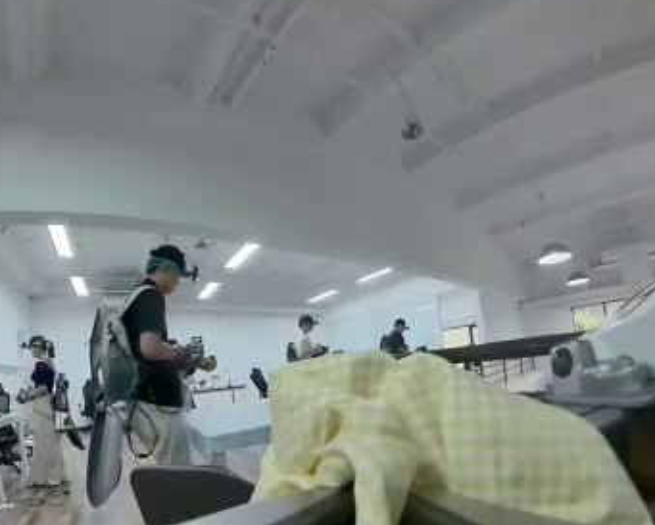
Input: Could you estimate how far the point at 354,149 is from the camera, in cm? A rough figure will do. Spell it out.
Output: Four hundred six centimetres.
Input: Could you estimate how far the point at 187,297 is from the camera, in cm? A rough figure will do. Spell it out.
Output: Six hundred eighteen centimetres.
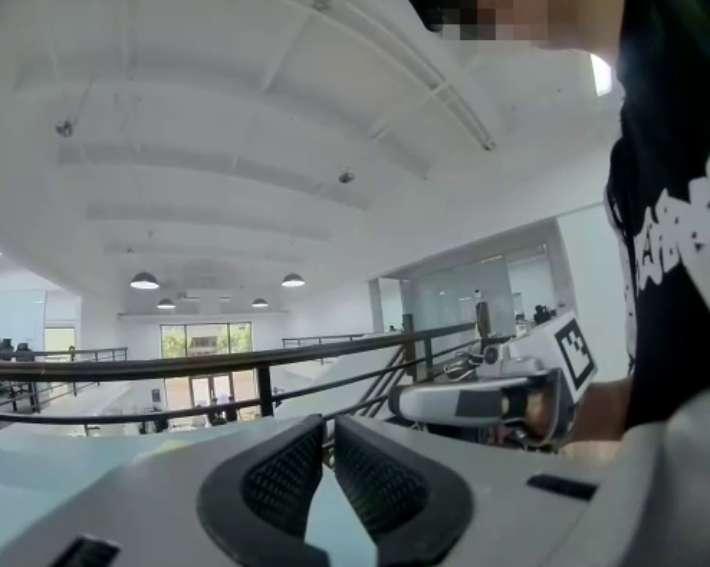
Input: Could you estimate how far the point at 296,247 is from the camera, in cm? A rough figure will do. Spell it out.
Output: Six hundred thirty-seven centimetres.
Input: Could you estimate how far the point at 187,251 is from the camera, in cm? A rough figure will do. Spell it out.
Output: Four hundred eighty-seven centimetres.
